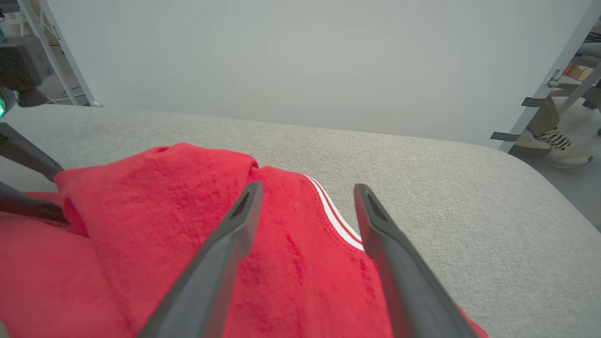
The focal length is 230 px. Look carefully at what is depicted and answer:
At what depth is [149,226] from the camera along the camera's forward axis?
0.472 ft

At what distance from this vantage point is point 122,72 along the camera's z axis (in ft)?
2.03

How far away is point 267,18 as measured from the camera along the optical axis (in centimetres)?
47.8

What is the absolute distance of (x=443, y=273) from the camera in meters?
0.19

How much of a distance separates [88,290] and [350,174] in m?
0.25

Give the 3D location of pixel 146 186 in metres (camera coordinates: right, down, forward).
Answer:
(-0.101, 0.012, 0.151)

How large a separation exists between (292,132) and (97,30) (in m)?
0.60

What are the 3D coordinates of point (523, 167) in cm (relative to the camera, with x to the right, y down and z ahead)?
(34.1, -0.1, 33.8)

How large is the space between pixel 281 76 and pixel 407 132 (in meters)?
0.34

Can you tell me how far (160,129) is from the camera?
346 millimetres

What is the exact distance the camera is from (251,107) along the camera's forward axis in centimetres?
61.9

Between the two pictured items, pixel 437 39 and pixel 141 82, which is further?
pixel 141 82

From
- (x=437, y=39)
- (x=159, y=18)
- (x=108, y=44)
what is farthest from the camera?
(x=108, y=44)

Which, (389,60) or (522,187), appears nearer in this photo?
(522,187)

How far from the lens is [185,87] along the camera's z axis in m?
0.61

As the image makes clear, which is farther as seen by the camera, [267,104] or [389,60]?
[267,104]

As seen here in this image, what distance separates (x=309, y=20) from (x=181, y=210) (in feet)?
1.53

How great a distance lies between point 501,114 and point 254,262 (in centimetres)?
64.9

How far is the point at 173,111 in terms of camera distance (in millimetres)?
669

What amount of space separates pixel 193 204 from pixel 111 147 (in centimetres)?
23.2

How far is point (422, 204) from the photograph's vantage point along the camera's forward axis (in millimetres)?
250

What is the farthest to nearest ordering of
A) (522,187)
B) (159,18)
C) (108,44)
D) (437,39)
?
(108,44) → (159,18) → (437,39) → (522,187)

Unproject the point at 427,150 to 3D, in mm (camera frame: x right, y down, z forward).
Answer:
(197, -27, 350)
